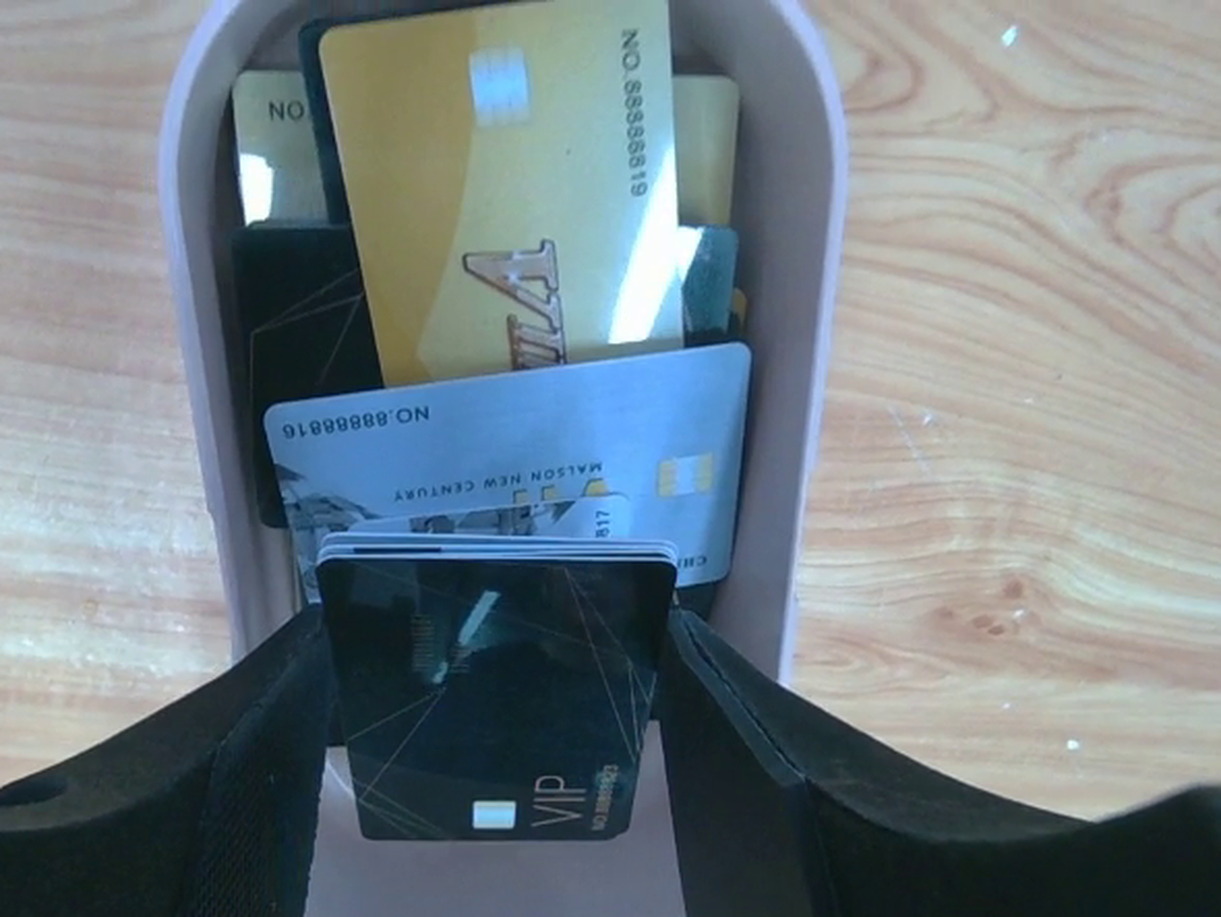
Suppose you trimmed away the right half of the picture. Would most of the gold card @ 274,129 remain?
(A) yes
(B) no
(A) yes

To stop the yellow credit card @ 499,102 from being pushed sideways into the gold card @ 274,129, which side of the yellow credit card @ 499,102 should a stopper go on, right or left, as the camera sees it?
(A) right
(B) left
(B) left

